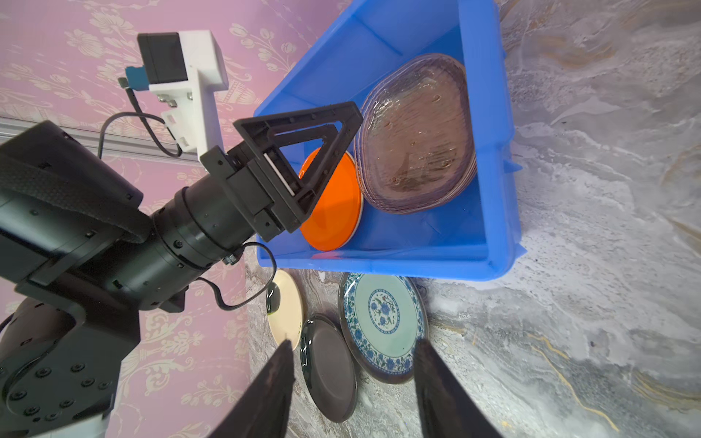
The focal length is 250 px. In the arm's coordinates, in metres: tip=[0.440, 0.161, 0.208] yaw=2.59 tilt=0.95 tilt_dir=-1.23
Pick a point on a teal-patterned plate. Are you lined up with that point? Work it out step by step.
Teal-patterned plate: at (380, 306)
Going straight down, the gripper lands at: (507, 285)
Gap right in the image ≈ -0.151 m
Gap up in the image ≈ -0.048 m
Image right, in the arm's axes = (cos(yaw), sin(yaw)) = (cos(2.59), sin(2.59)) = (-0.852, 0.524)
Image up, in the arm's axes = (-sin(yaw), cos(yaw)) = (-0.524, -0.852)
Move = gap right · image right + gap up · image up = -0.151 · (-0.852, 0.524) + (-0.048) · (-0.524, -0.852) = (0.154, -0.038) m
New position = tip + move = (0.440, 0.161) + (0.154, -0.038) = (0.594, 0.123) m
Distance to move = √(0.154² + (-0.038)²) = 0.159 m
Lined up (within 0.02 m)? 0.159 ≥ 0.02, so no
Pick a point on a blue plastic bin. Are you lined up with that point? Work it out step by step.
Blue plastic bin: at (456, 241)
Going straight down, the gripper lands at: (507, 285)
Gap right in the image ≈ -0.044 m
Gap up in the image ≈ 0.037 m
Image right, in the arm's axes = (cos(yaw), sin(yaw)) = (cos(2.59), sin(2.59)) = (-0.852, 0.524)
Image up, in the arm's axes = (-sin(yaw), cos(yaw)) = (-0.524, -0.852)
Move = gap right · image right + gap up · image up = -0.044 · (-0.852, 0.524) + 0.037 · (-0.524, -0.852) = (0.018, -0.055) m
New position = tip + move = (0.440, 0.161) + (0.018, -0.055) = (0.458, 0.106) m
Distance to move = √(0.018² + (-0.055)²) = 0.058 m
Lined up (within 0.02 m)? 0.058 ≥ 0.02, so no
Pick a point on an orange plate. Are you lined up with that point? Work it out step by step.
Orange plate: at (329, 227)
Going straight down, the gripper lands at: (507, 285)
Gap right in the image ≈ -0.234 m
Gap up in the image ≈ 0.052 m
Image right, in the arm's axes = (cos(yaw), sin(yaw)) = (cos(2.59), sin(2.59)) = (-0.852, 0.524)
Image up, in the arm's axes = (-sin(yaw), cos(yaw)) = (-0.524, -0.852)
Move = gap right · image right + gap up · image up = -0.234 · (-0.852, 0.524) + 0.052 · (-0.524, -0.852) = (0.172, -0.167) m
New position = tip + move = (0.440, 0.161) + (0.172, -0.167) = (0.612, -0.006) m
Distance to move = √(0.172² + (-0.167)²) = 0.240 m
Lined up (within 0.02 m)? 0.240 ≥ 0.02, so no
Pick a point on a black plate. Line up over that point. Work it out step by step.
Black plate: at (325, 354)
Going straight down, the gripper lands at: (507, 285)
Gap right in the image ≈ -0.274 m
Gap up in the image ≈ -0.148 m
Image right, in the arm's axes = (cos(yaw), sin(yaw)) = (cos(2.59), sin(2.59)) = (-0.852, 0.524)
Image up, in the arm's axes = (-sin(yaw), cos(yaw)) = (-0.524, -0.852)
Move = gap right · image right + gap up · image up = -0.274 · (-0.852, 0.524) + (-0.148) · (-0.524, -0.852) = (0.311, -0.017) m
New position = tip + move = (0.440, 0.161) + (0.311, -0.017) = (0.751, 0.144) m
Distance to move = √(0.311² + (-0.017)²) = 0.311 m
Lined up to begin with (within 0.02 m)? 0.311 ≥ 0.02, so no
